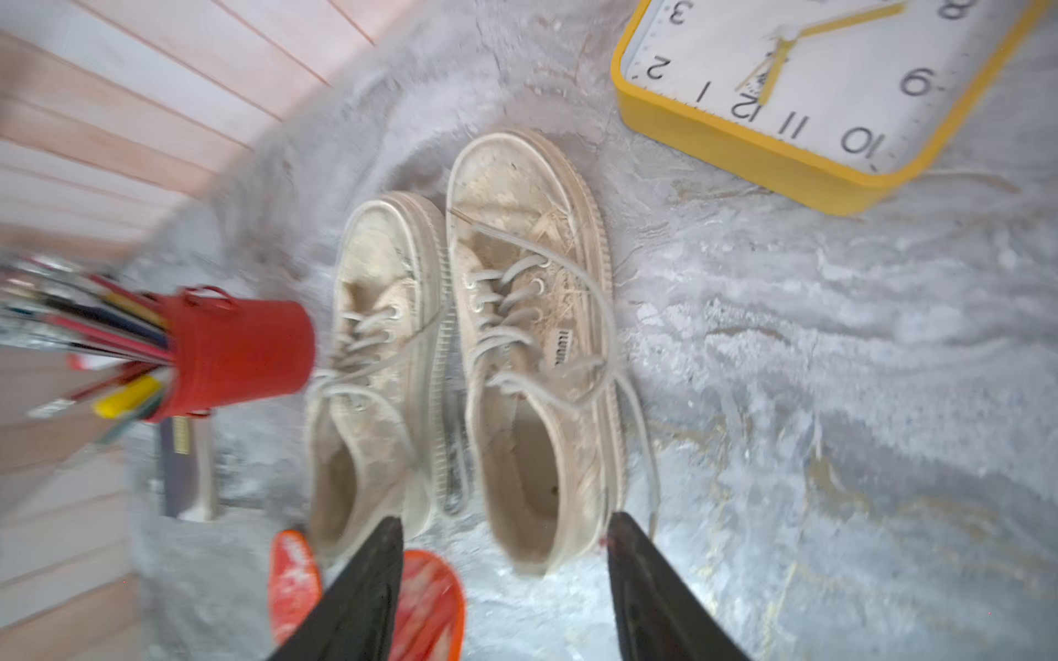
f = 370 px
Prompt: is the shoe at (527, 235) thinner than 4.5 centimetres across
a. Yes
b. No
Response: b.

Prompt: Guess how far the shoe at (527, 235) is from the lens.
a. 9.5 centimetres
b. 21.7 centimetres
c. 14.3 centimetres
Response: b.

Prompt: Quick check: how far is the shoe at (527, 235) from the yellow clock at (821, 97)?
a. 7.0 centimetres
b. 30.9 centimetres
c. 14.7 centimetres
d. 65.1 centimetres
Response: c.

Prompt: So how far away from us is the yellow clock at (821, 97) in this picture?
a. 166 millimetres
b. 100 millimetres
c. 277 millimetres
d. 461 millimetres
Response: a.

